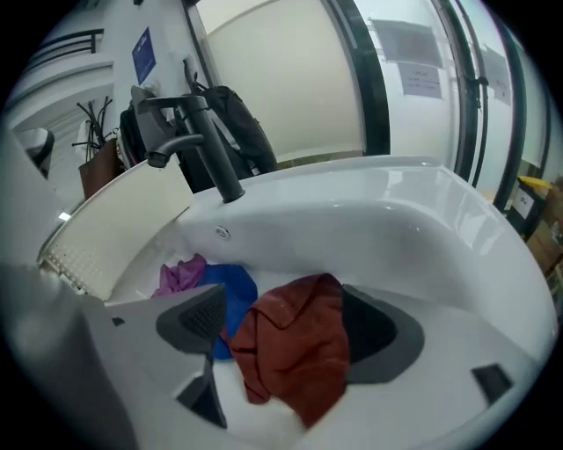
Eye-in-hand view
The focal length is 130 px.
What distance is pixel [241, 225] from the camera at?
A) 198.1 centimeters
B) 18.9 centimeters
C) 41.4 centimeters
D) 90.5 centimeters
B
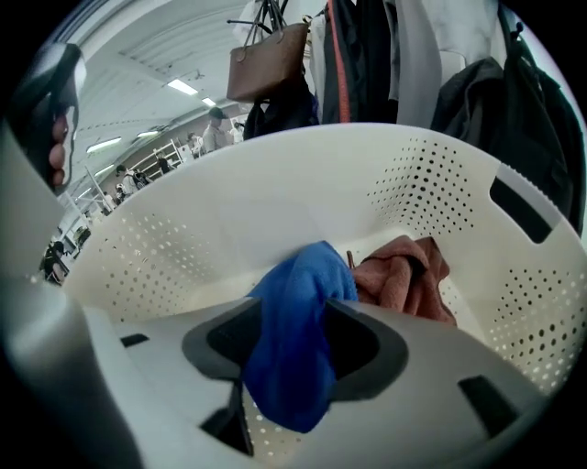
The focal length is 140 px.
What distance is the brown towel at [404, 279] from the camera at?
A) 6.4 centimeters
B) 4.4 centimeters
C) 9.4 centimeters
C
